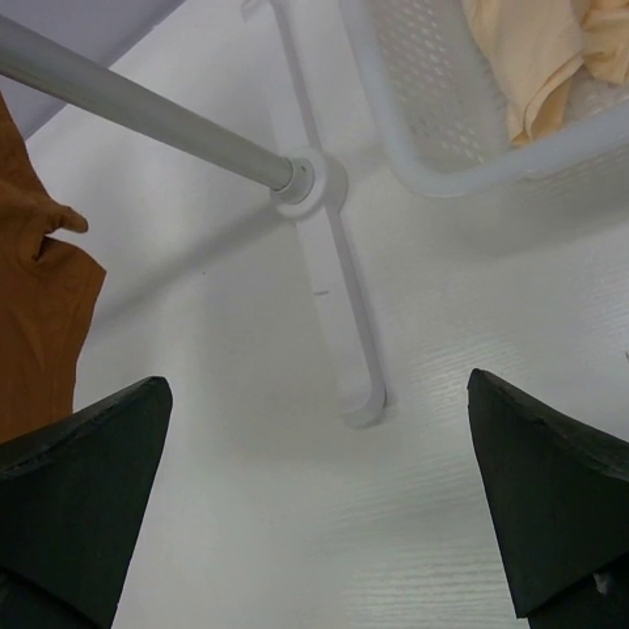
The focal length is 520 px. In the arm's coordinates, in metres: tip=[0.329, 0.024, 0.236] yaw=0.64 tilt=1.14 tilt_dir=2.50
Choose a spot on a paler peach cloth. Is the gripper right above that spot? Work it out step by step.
Paler peach cloth: pixel (535, 42)
Going straight down, the gripper lands at: (509, 398)
Error right in the picture ≈ 0.045 m
Error up in the picture ≈ 0.192 m
Picture right, in the arm's axes = (cos(yaw), sin(yaw)) = (cos(0.64), sin(0.64)) = (0.802, 0.597)
Picture up, in the arm's axes = (-sin(yaw), cos(yaw)) = (-0.597, 0.802)
Move = error right × picture right + error up × picture up = 0.045 × (0.802, 0.597) + 0.192 × (-0.597, 0.802) = (-0.079, 0.181) m
Target = tip + move = (0.329, 0.024) + (-0.079, 0.181) = (0.250, 0.205) m
Length of the move = √((-0.079)² + 0.181²) = 0.197 m
Lined up (within 0.02 m)? 0.197 ≥ 0.02, so no
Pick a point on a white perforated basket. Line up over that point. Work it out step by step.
White perforated basket: pixel (435, 98)
Going straight down, the gripper lands at: (509, 398)
Error right in the picture ≈ -0.012 m
Error up in the picture ≈ 0.175 m
Picture right, in the arm's axes = (cos(yaw), sin(yaw)) = (cos(0.64), sin(0.64)) = (0.802, 0.597)
Picture up, in the arm's axes = (-sin(yaw), cos(yaw)) = (-0.597, 0.802)
Move = error right × picture right + error up × picture up = -0.012 × (0.802, 0.597) + 0.175 × (-0.597, 0.802) = (-0.114, 0.133) m
Target = tip + move = (0.329, 0.024) + (-0.114, 0.133) = (0.215, 0.157) m
Length of the move = √((-0.114)² + 0.133²) = 0.175 m
Lined up to begin with (within 0.02 m)? 0.175 ≥ 0.02, so no
